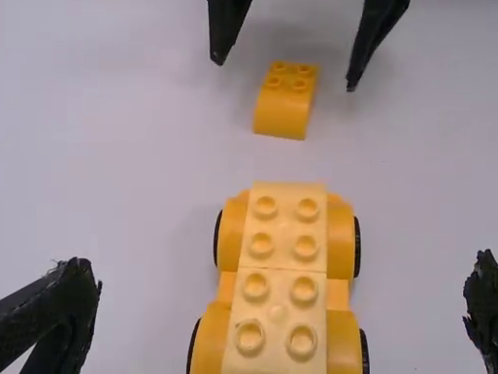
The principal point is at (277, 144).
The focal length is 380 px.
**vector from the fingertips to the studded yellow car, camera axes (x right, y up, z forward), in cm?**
(0.3, -0.5, 4.4)

